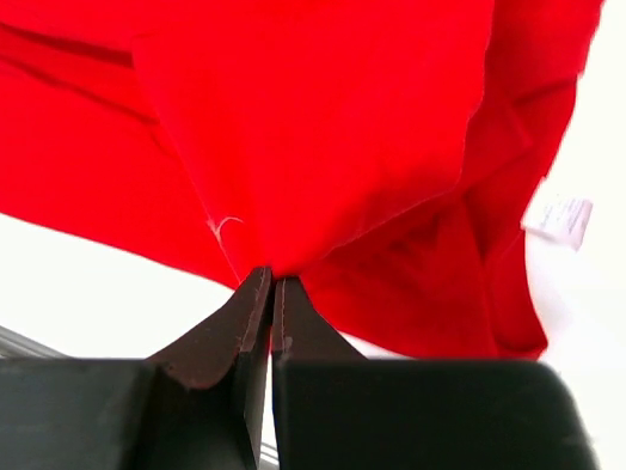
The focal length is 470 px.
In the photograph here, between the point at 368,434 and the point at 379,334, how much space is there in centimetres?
27.4

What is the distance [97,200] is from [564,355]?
323mm

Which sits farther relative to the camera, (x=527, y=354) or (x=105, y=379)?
(x=527, y=354)

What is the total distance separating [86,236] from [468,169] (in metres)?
0.275

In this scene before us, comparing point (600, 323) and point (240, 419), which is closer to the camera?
point (240, 419)

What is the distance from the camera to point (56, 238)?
360 millimetres

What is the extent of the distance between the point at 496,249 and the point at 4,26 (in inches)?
14.22

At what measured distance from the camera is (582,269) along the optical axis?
25.7 centimetres

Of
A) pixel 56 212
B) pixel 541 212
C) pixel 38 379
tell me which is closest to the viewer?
pixel 38 379

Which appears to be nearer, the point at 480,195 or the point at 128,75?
the point at 480,195

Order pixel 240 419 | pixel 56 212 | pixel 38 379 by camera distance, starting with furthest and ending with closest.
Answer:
pixel 56 212
pixel 240 419
pixel 38 379

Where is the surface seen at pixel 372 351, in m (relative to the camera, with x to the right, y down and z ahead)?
(0.038, 0.075, 0.305)

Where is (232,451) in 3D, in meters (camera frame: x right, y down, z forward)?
(-0.012, 0.033, 0.071)

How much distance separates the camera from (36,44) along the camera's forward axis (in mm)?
317

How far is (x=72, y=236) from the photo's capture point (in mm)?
353

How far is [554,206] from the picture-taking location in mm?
252

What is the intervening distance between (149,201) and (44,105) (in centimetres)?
10.7

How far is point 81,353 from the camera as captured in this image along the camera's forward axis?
1.266 feet

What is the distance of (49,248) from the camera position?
36.4 cm

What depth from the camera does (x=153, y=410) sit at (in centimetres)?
4.3

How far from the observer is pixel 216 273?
32.1cm

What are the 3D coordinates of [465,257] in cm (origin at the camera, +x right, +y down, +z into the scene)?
(8.5, 1.3, 26.6)

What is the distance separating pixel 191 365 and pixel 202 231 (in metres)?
0.250
